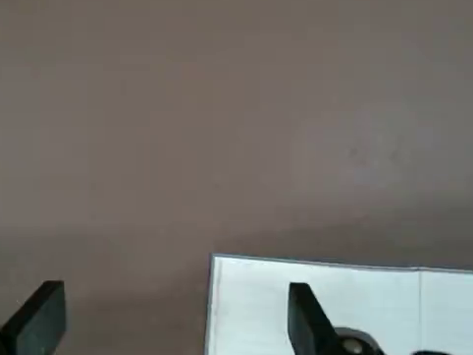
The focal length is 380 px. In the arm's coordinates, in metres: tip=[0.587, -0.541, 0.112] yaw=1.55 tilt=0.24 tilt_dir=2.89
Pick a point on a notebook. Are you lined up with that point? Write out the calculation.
Notebook: at (414, 310)
Where the gripper would land: (181, 251)
Error right in the picture ≈ 0.161 m
Error up in the picture ≈ -0.039 m
Picture right, in the arm's axes = (cos(yaw), sin(yaw)) = (cos(1.55), sin(1.55)) = (0.021, 1.000)
Picture up, in the arm's axes = (-sin(yaw), cos(yaw)) = (-1.000, 0.021)
Move = error right * picture right + error up * picture up = 0.161 * (0.021, 1.000) + (-0.039) * (-1.000, 0.021) = (0.042, 0.160) m
Target = tip + move = (0.587, -0.541) + (0.042, 0.160) = (0.629, -0.381) m
Length of the move = sqrt(0.042^2 + 0.160^2) = 0.165 m
Lined up (within 0.02 m)? 0.165 >= 0.02, so no
